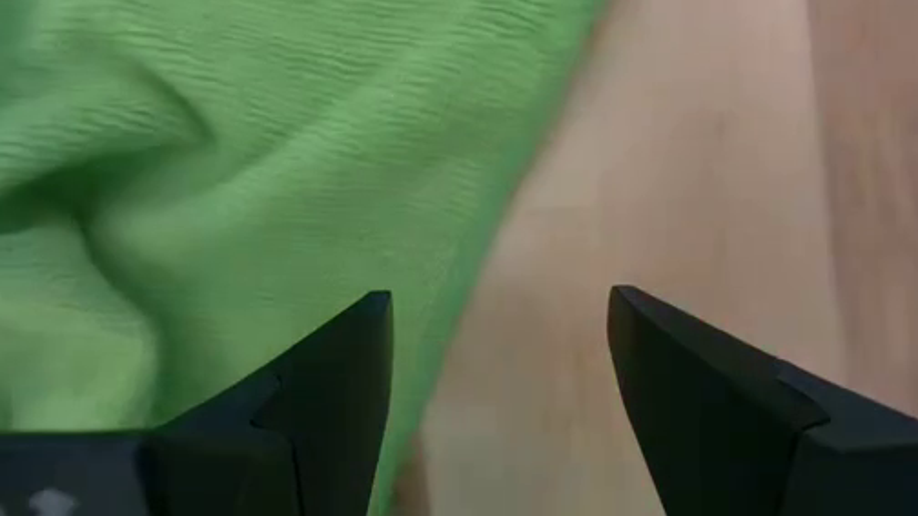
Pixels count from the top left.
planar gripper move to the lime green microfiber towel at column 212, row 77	Left 6 centimeters / up 4 centimeters.
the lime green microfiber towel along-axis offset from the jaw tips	4 centimeters.
